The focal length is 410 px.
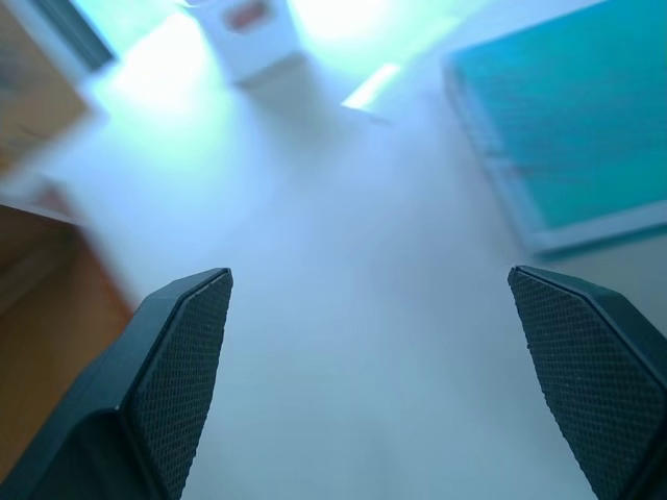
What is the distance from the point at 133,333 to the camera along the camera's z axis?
6.6cm

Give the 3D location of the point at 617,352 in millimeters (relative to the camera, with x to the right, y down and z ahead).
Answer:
(45, 16, 64)

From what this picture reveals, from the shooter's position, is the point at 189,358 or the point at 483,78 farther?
the point at 483,78

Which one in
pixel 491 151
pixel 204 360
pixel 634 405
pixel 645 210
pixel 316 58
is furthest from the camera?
pixel 316 58

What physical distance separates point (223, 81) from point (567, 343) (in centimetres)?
42.6

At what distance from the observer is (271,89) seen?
38.5 centimetres

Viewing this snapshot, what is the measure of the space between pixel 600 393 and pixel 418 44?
34.1 centimetres

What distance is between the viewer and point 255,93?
0.39 meters

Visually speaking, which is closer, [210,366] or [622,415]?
[622,415]

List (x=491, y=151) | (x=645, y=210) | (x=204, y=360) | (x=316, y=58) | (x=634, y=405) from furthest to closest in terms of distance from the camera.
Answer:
1. (x=316, y=58)
2. (x=491, y=151)
3. (x=645, y=210)
4. (x=204, y=360)
5. (x=634, y=405)

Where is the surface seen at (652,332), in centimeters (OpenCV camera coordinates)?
(5.1, 1.3, 6.4)

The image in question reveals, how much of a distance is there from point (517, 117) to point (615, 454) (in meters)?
0.22

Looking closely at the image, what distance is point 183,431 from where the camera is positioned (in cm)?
7.0

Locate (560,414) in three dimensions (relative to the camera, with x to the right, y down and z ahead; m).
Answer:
(0.046, 0.033, 0.083)

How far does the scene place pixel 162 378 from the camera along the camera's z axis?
0.06 m

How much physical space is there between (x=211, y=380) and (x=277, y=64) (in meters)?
0.37

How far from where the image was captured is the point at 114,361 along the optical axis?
60mm

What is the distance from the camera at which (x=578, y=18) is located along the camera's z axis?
0.860ft

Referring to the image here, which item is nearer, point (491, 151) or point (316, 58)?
point (491, 151)

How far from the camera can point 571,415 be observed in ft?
0.26

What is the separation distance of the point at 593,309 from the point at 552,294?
13mm

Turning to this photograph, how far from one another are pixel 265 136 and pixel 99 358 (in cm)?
30.7

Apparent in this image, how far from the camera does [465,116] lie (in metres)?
0.27
